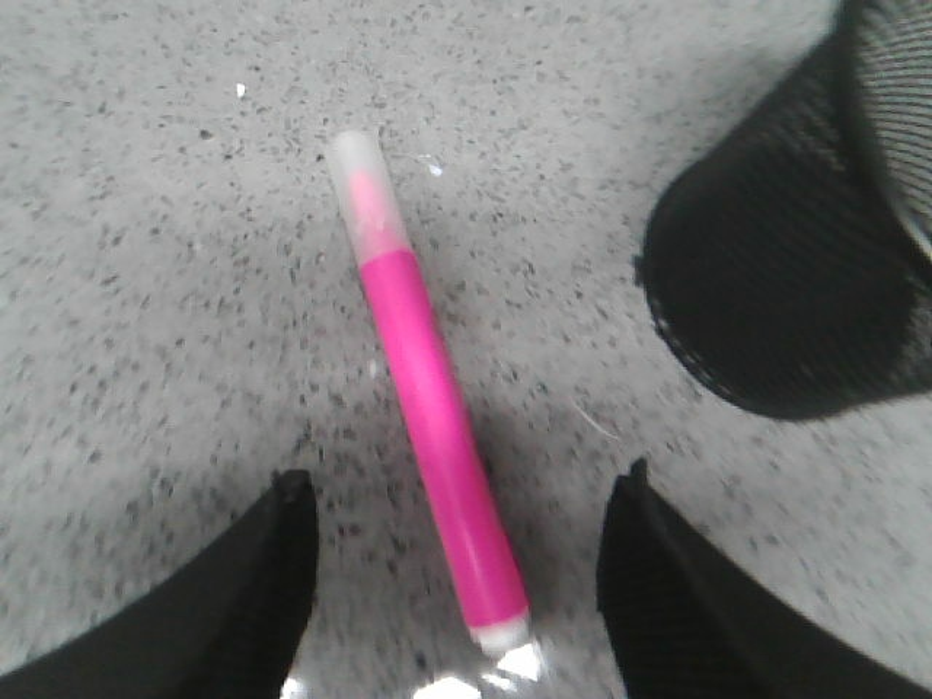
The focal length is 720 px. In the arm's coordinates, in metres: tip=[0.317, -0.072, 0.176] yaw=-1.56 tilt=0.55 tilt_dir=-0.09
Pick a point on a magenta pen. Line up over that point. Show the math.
Magenta pen: at (487, 578)
Spot straight below the gripper: (441, 503)
Offset right in the picture ≈ 0.011 m
Offset up in the picture ≈ -0.017 m
Picture right, in the arm's axes = (cos(yaw), sin(yaw)) = (cos(-1.56), sin(-1.56)) = (0.011, -1.000)
Picture up, in the arm's axes = (-sin(yaw), cos(yaw)) = (1.000, 0.011)
Move = offset right × picture right + offset up × picture up = 0.011 × (0.011, -1.000) + (-0.017) × (1.000, 0.011) = (-0.017, -0.011) m
New position = tip + move = (0.317, -0.072) + (-0.017, -0.011) = (0.300, -0.083) m
Length of the move = √((-0.017)² + (-0.011)²) = 0.02025 m
Lined up to begin with (within 0.02 m)? 0.02025 ≥ 0.02, so no
